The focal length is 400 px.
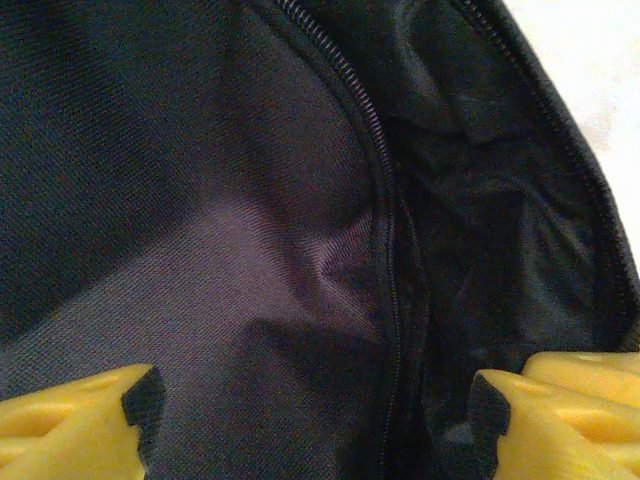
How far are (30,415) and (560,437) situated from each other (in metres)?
0.09

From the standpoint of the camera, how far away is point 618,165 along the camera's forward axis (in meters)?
0.26

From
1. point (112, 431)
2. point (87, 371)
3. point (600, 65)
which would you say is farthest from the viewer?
point (600, 65)

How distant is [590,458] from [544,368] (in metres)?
0.04

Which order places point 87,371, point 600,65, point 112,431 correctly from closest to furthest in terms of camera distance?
point 112,431 → point 87,371 → point 600,65

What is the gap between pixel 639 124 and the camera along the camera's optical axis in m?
0.26

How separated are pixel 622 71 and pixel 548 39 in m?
0.06

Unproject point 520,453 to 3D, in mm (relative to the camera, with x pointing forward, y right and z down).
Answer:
(73, 39, 40)

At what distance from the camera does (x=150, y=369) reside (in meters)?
0.09

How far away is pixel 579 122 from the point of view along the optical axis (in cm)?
24.5

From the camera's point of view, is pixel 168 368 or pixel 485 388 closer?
pixel 485 388

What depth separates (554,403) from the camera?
0.07 m

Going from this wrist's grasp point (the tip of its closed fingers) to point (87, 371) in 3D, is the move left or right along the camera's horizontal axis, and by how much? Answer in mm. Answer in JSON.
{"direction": "left", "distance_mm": 74}

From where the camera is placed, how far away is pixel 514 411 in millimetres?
75

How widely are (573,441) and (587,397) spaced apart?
0.060 ft

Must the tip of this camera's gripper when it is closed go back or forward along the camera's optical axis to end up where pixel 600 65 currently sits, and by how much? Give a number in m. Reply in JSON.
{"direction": "forward", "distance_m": 0.153}

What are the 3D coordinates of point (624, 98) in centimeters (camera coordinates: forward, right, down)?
(25.3, 20.3, -9.4)

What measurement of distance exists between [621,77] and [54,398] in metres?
0.33

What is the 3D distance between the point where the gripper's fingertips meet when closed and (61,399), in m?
0.05

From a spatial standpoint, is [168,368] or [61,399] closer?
[61,399]

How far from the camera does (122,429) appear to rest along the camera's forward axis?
77 mm

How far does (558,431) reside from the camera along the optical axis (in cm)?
6.4

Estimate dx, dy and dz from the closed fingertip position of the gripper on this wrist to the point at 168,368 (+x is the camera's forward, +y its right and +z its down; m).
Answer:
(0.047, -0.053, 0.011)

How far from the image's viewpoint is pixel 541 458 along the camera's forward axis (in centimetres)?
6.7

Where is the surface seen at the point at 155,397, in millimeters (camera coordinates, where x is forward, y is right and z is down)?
(92, -37, 36)

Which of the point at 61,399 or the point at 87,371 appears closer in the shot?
the point at 61,399

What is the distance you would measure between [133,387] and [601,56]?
1.023 ft
